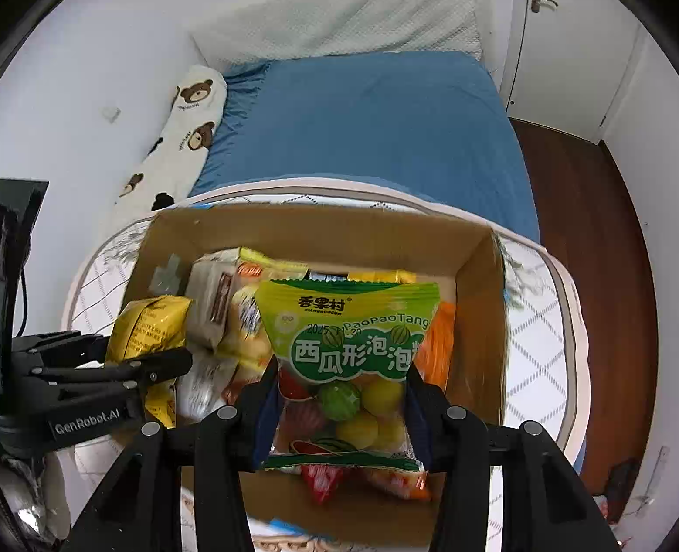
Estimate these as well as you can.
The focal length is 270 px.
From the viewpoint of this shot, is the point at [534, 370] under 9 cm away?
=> No.
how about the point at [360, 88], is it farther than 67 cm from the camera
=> Yes.
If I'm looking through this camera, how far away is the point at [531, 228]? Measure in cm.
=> 59.7 cm.
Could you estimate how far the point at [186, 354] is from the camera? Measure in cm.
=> 14.5 cm.
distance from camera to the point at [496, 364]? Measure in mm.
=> 154 mm.
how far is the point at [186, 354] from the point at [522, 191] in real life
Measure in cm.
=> 85.0 cm.
